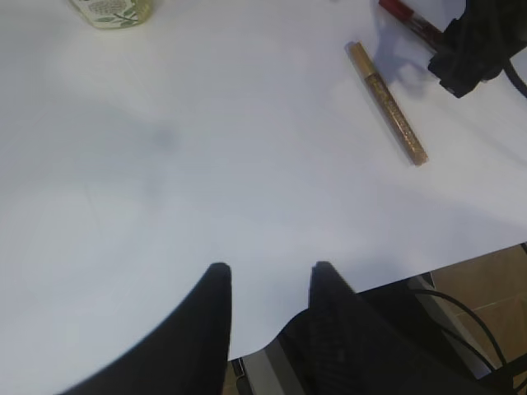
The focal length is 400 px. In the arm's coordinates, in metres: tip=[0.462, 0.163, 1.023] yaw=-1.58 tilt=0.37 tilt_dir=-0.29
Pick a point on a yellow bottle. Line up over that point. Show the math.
Yellow bottle: at (104, 14)
Where the gripper would land: (238, 215)
Gap right in the image ~ -0.110 m
Gap up in the image ~ 0.165 m
Image right, in the arm's axes = (cos(yaw), sin(yaw)) = (cos(-1.58), sin(-1.58)) = (-0.009, -1.000)
Image up, in the arm's axes = (-sin(yaw), cos(yaw)) = (1.000, -0.009)
Move = gap right * image right + gap up * image up = -0.110 * (-0.009, -1.000) + 0.165 * (1.000, -0.009) = (0.166, 0.109) m
Target = tip + move = (0.462, 0.163) + (0.166, 0.109) = (0.628, 0.272) m
Distance to move = sqrt(0.166**2 + 0.109**2) = 0.199 m
Already lined up (within 0.02 m)? 0.199 >= 0.02, so no
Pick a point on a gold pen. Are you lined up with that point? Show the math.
Gold pen: at (375, 84)
Where the gripper would land: (238, 215)
Gap right in the image ~ 0.126 m
Gap up in the image ~ 0.122 m
Image right, in the arm's axes = (cos(yaw), sin(yaw)) = (cos(-1.58), sin(-1.58)) = (-0.009, -1.000)
Image up, in the arm's axes = (-sin(yaw), cos(yaw)) = (1.000, -0.009)
Move = gap right * image right + gap up * image up = 0.126 * (-0.009, -1.000) + 0.122 * (1.000, -0.009) = (0.121, -0.127) m
Target = tip + move = (0.462, 0.163) + (0.121, -0.127) = (0.583, 0.036) m
Distance to move = sqrt(0.121**2 + (-0.127)**2) = 0.175 m
Lined up (within 0.02 m)? 0.175 >= 0.02, so no
